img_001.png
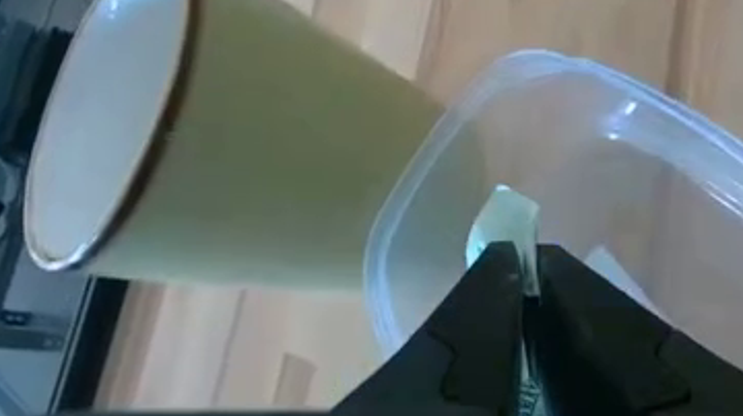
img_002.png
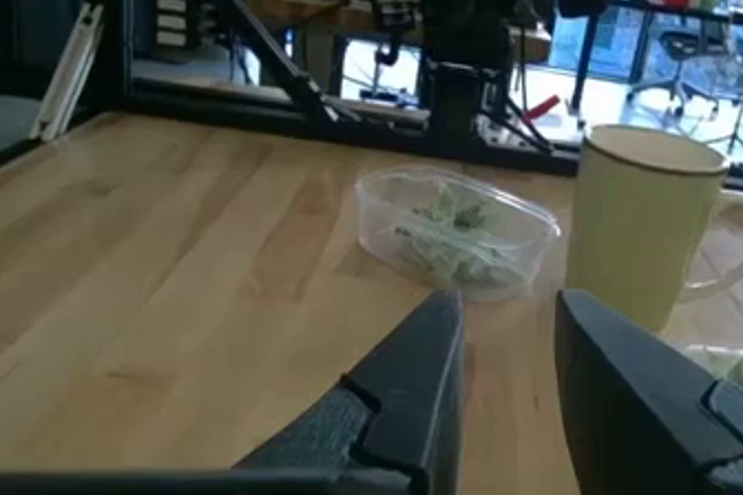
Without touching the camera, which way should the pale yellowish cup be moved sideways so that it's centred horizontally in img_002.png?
left
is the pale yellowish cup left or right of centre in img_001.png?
left
